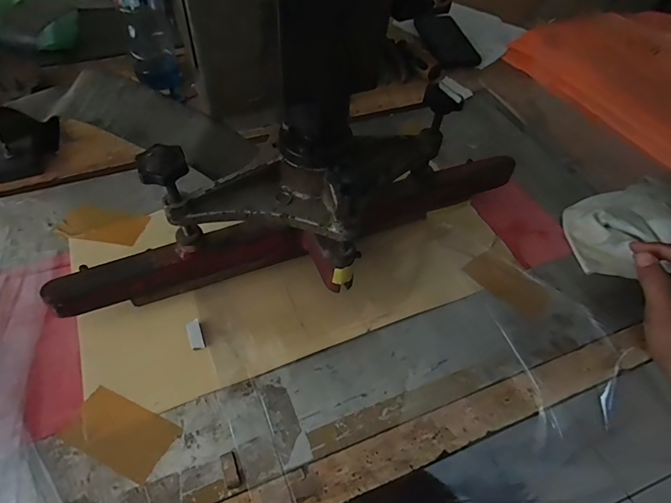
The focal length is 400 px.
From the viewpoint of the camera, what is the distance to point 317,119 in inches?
11.50

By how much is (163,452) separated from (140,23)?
0.552 metres

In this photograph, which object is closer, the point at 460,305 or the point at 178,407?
the point at 178,407

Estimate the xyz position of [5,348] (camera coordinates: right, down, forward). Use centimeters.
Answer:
(-29.6, 8.7, 34.7)

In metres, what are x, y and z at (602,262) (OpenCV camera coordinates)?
(0.297, 0.013, 0.461)

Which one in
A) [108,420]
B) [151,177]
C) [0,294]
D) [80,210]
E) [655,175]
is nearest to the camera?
[151,177]

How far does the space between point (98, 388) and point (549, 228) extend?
1.667 ft

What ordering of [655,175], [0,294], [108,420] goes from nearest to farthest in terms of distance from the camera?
[108,420] < [0,294] < [655,175]

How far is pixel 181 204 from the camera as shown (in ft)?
1.022

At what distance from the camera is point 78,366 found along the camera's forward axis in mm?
352

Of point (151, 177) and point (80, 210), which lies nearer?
point (151, 177)

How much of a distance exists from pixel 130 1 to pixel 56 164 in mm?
232

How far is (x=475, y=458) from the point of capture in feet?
1.878

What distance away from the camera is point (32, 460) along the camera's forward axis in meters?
0.299

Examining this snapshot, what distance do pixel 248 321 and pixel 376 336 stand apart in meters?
0.125

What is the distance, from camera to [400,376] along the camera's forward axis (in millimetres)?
367

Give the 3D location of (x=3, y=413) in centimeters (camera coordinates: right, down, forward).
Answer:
(-26.8, 13.1, 31.2)

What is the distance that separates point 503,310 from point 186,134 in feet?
1.149

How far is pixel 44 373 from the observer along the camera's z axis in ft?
1.118

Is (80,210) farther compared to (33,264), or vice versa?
(80,210)

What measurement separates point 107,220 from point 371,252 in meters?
0.307

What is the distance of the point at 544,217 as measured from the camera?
50.5cm

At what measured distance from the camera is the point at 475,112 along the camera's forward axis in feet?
2.083
